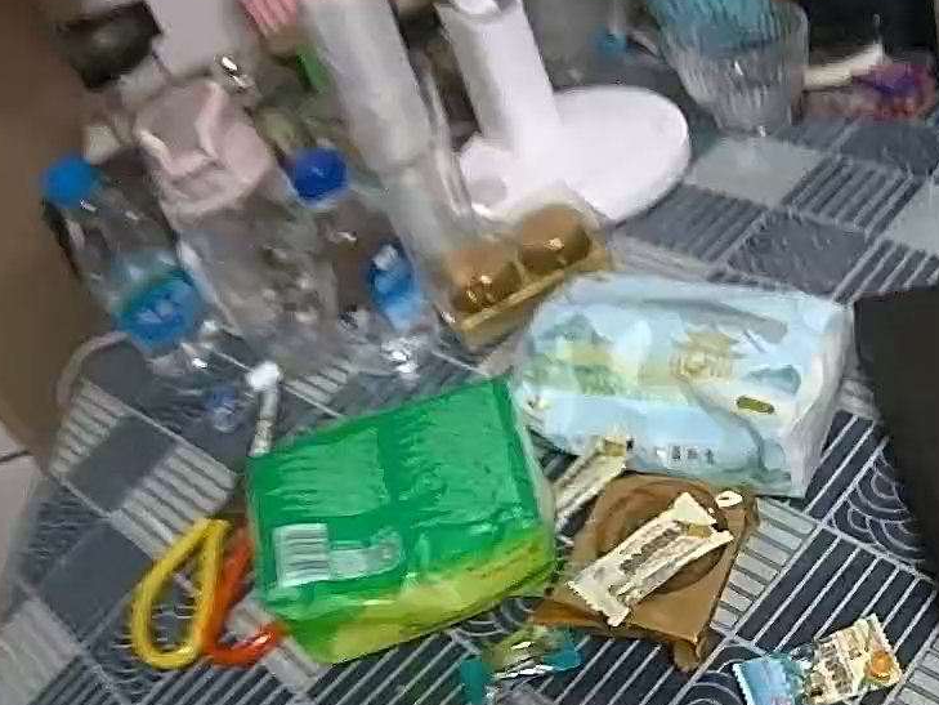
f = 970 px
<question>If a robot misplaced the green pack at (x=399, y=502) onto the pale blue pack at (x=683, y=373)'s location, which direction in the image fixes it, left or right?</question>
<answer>left</answer>
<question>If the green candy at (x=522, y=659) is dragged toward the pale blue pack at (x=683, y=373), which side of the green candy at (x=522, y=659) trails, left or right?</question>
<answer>left</answer>
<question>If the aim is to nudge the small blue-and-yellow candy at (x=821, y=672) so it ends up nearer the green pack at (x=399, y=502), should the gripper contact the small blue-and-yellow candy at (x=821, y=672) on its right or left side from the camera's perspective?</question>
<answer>right</answer>
